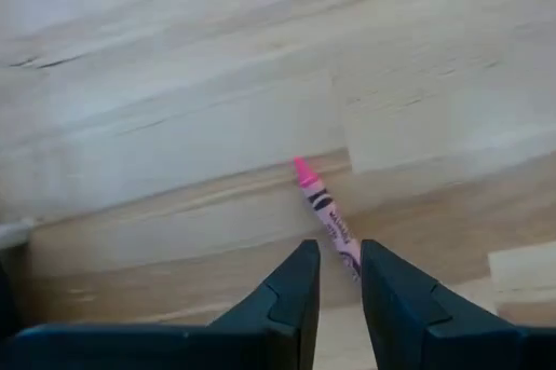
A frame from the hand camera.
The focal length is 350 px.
The axial distance from the jaws to the pink crayon at (348, 246) is 3 centimeters.
